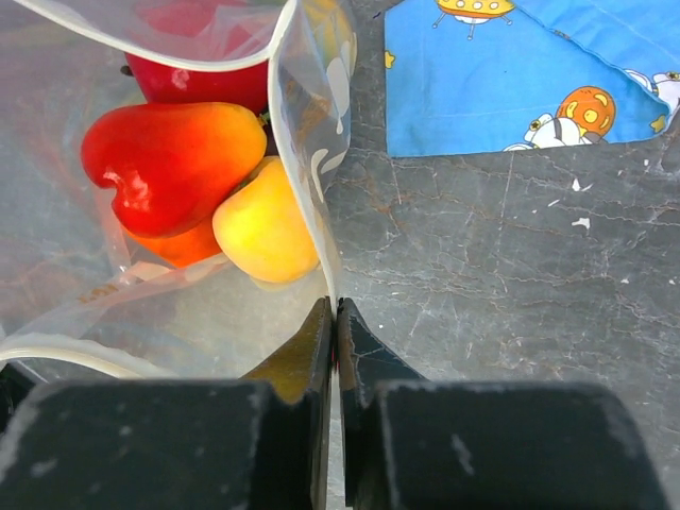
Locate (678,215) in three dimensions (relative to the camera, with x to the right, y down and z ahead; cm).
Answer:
(21.4, -2.6, 25.9)

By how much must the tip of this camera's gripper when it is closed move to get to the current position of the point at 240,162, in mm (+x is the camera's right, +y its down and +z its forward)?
(-44, -60, 41)

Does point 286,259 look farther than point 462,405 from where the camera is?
Yes

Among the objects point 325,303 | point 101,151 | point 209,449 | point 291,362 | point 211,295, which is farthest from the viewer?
point 211,295

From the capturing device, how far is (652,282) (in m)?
0.265

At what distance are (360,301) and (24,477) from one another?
0.940ft

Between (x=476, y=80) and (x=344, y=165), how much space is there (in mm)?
107

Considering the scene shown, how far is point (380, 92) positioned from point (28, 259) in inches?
14.20

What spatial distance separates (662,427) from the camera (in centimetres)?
26.9

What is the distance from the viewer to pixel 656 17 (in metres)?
0.247

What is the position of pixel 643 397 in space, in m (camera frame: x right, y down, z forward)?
(0.200, 0.093, 0.271)

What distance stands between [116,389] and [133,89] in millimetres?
385

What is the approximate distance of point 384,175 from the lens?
0.994ft

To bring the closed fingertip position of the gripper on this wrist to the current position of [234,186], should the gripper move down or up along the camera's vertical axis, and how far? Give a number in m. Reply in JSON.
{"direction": "up", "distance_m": 0.050}

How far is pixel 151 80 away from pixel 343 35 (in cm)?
12.6

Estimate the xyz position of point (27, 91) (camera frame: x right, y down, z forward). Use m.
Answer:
(-0.289, -0.152, 0.379)

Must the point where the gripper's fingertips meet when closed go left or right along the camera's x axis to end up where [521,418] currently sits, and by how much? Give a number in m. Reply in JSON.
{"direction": "right", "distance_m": 0.016}

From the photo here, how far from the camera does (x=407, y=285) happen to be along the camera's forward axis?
11.97 inches

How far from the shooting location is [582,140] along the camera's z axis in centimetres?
26.4

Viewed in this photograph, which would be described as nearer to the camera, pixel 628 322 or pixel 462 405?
pixel 462 405

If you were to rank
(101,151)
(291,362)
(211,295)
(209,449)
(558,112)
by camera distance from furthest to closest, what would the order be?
(211,295)
(558,112)
(101,151)
(291,362)
(209,449)

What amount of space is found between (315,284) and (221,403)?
289 mm

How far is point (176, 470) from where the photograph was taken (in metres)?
0.030

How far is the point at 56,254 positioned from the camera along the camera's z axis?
0.382 m

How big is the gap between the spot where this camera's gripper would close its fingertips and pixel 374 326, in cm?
16.9

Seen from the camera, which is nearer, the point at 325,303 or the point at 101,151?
the point at 325,303

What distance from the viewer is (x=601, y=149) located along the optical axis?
0.267 m
